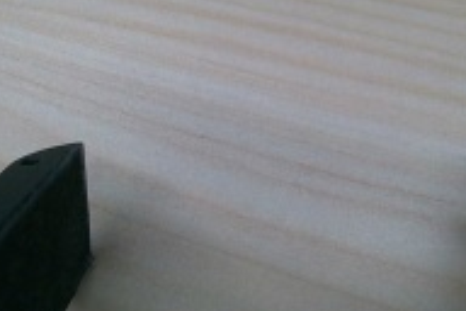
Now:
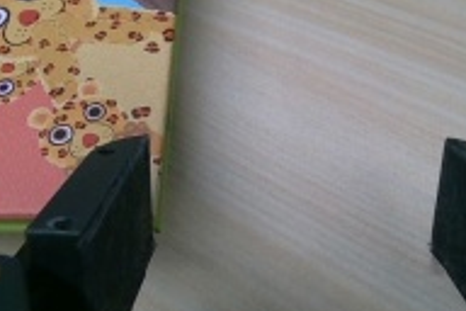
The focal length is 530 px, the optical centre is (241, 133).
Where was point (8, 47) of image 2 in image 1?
out of view
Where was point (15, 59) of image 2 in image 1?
out of view
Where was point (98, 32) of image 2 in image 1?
out of view
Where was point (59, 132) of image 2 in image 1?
out of view
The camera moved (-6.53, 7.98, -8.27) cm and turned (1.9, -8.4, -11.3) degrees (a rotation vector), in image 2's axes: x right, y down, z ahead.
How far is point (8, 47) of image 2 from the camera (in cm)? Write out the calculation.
In image 1: out of view, so can't triangulate
Estimated depth: about 12.9 cm
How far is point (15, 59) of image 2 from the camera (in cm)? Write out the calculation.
In image 1: out of view, so can't triangulate
Estimated depth: about 12.7 cm
